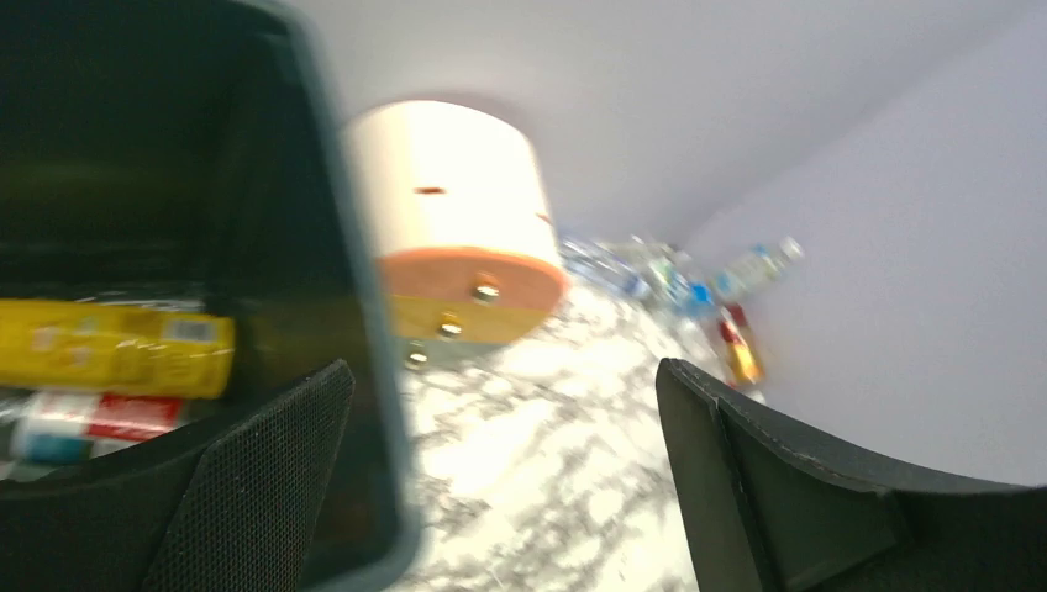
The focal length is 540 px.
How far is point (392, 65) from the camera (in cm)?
45.4
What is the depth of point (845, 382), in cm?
86.6
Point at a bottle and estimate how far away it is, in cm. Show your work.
Location: (753, 270)
Edges: (718, 294), (797, 243)
Span in pixels = √((797 − 718)² + (294 − 243)²) = 94 px
True span ≈ 15.8 cm
Depth = focal length × true span ÷ span in pixels = 540 × 15.8 ÷ 94 = 90.8 cm
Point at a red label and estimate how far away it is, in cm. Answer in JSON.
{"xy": [132, 418], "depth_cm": 39.6}
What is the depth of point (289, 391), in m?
0.11
